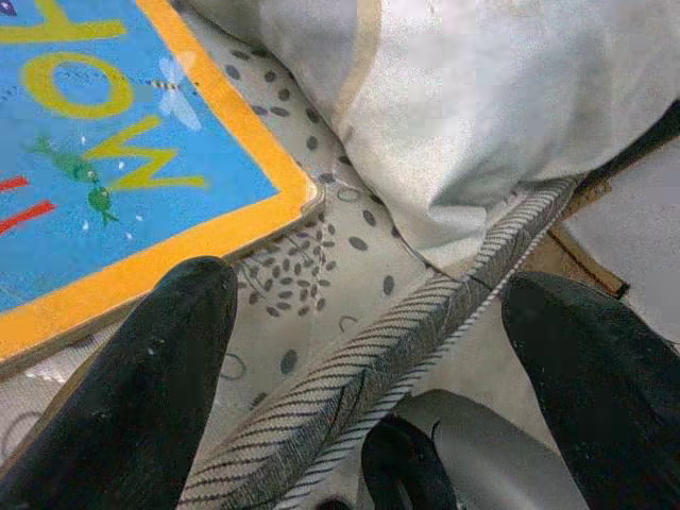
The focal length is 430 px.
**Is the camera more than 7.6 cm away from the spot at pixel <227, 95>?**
yes

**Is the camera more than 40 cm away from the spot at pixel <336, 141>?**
no

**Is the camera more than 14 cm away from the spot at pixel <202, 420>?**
no

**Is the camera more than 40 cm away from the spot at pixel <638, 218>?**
yes

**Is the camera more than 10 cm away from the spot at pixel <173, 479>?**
no

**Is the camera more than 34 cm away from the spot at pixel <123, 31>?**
no

